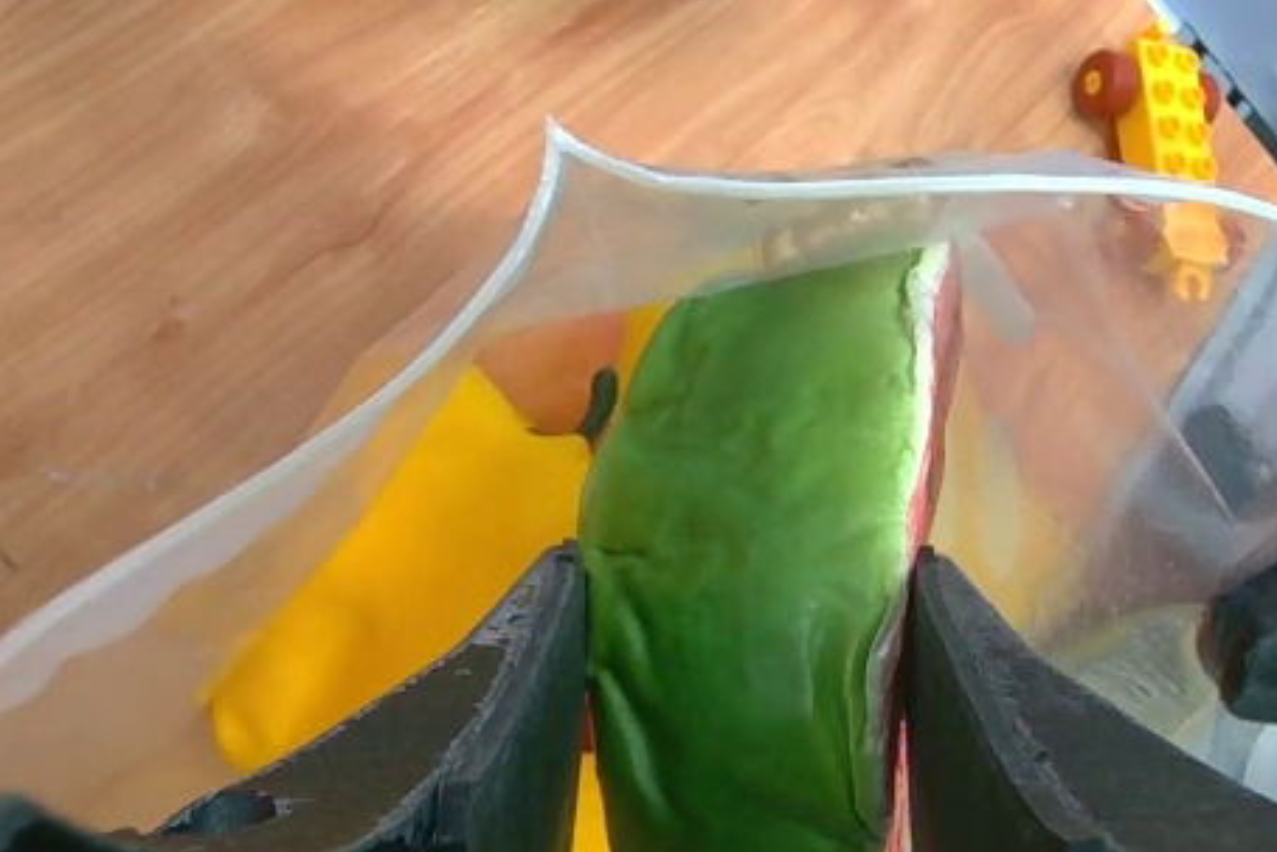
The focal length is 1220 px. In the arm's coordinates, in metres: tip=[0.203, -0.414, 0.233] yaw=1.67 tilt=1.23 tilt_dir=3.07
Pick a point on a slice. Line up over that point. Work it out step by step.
Slice: pixel (746, 597)
Spot straight below the gripper: (753, 580)
Offset right in the picture ≈ -0.010 m
Offset up in the picture ≈ -0.005 m
Picture right, in the arm's axes = (cos(yaw), sin(yaw)) = (cos(1.67), sin(1.67)) = (-0.099, 0.995)
Picture up, in the arm's axes = (-sin(yaw), cos(yaw)) = (-0.995, -0.099)
Move = offset right × picture right + offset up × picture up = -0.010 × (-0.099, 0.995) + (-0.005) × (-0.995, -0.099) = (0.006, -0.009) m
Goal = tip + move = (0.203, -0.414) + (0.006, -0.009) = (0.209, -0.423) m
Distance to move = √(0.006² + (-0.009)²) = 0.011 m
Already lined up (within 0.02 m)? 0.011 < 0.02, so yes
